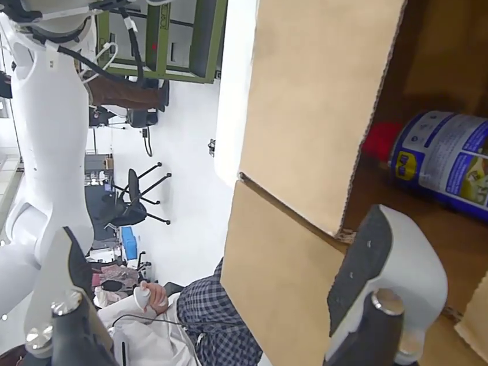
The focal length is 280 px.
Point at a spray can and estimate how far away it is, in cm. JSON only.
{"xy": [466, 172], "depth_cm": 16.5}
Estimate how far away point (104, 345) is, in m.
0.075
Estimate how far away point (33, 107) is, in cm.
30.4
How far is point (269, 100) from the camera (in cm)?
18.9
